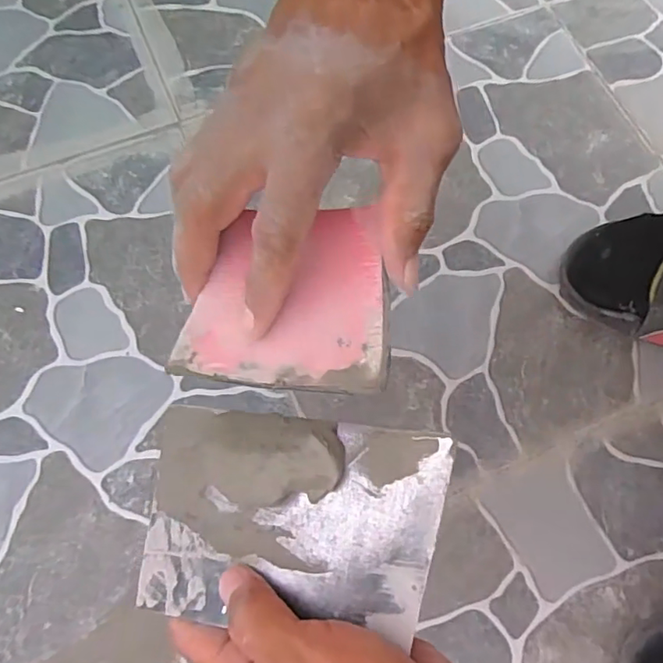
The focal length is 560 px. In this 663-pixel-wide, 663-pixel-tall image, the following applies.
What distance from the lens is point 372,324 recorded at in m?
0.232

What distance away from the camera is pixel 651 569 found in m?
0.402

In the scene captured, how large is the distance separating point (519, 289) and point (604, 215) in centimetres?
11.4

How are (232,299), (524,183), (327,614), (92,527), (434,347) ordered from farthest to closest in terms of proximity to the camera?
1. (524,183)
2. (434,347)
3. (92,527)
4. (232,299)
5. (327,614)

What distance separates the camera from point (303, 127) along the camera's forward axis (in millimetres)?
198

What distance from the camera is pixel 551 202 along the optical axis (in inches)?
20.03

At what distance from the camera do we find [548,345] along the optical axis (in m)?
0.461

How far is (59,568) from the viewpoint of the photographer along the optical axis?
0.395 m

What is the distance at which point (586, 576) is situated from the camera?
40.3 cm

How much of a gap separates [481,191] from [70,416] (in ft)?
1.293

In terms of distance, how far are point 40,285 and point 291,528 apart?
0.334 meters

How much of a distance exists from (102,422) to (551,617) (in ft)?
1.165

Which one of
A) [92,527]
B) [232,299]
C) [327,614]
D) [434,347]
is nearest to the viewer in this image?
[327,614]

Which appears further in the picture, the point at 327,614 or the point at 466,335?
the point at 466,335

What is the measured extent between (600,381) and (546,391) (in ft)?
0.150

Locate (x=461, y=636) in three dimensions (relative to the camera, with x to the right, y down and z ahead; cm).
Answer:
(8.9, 21.0, 38.8)

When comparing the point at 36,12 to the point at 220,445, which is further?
the point at 36,12

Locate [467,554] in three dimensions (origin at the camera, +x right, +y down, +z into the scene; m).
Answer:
(0.099, 0.162, 0.409)

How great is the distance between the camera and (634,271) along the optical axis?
0.437m

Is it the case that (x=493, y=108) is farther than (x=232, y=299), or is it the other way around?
(x=493, y=108)

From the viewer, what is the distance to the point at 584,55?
569 mm

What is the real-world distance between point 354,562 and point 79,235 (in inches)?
14.98

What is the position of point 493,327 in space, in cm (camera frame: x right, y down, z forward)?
(13.4, -0.4, 46.5)
